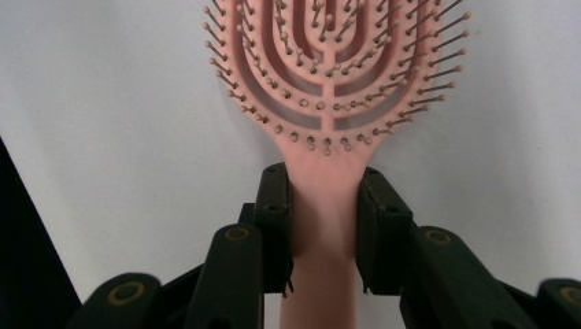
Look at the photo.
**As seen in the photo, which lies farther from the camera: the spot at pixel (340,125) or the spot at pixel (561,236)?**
the spot at pixel (561,236)

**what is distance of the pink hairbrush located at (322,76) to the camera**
2.9 inches

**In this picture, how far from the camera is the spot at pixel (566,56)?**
4.0 inches

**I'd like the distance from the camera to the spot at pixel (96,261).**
4.6 inches

